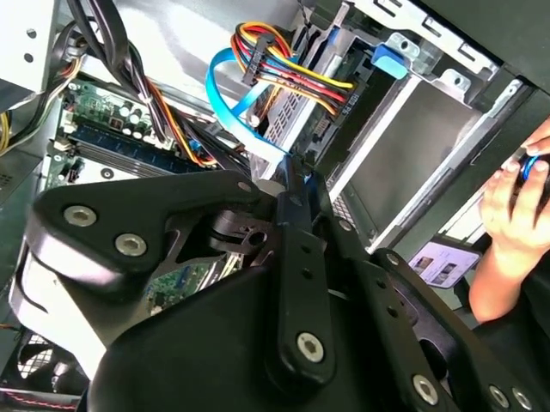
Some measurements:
From the camera, how far is pixel [194, 93]? Roughly is fine. Write numbers in words.
Thirty-one centimetres.
Say which is more distant from the camera: pixel [108, 136] or pixel [117, 366].
Pixel [108, 136].
Depth to pixel [485, 165], please. Roughly is fine. Write numbers in words.
Eighteen centimetres.
Work out how far pixel [440, 55] is from the camera's viewpoint. Roughly is fine. Write numbers in words.
Sixteen centimetres.
which of pixel [405, 99] and pixel [165, 141] does the camera see from farther away
Pixel [165, 141].
